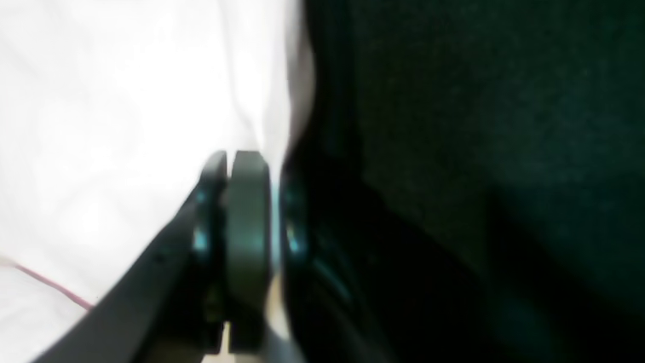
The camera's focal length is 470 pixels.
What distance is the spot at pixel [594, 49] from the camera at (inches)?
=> Approximately 4.0 in.
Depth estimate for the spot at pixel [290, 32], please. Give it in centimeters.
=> Approximately 11.2 cm.
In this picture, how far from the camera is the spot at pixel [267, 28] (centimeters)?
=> Approximately 11.4 cm.
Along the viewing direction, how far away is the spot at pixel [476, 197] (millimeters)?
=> Approximately 111 mm.
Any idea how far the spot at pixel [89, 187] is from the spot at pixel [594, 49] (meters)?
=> Approximately 0.146 m.
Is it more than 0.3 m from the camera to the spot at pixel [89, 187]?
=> Nope.
